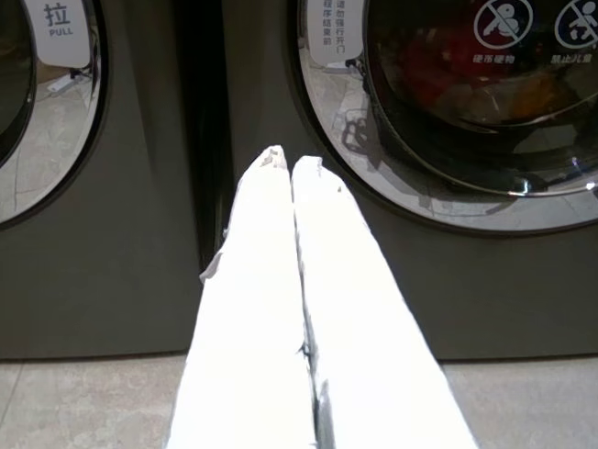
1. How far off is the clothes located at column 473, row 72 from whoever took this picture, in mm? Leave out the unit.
648
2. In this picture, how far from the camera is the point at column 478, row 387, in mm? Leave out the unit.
960
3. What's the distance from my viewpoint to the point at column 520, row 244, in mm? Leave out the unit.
806
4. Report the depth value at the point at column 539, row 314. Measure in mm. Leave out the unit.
910
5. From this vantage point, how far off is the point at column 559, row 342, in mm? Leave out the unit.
962
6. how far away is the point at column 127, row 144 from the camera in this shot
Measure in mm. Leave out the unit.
691
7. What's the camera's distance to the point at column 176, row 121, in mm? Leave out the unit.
698
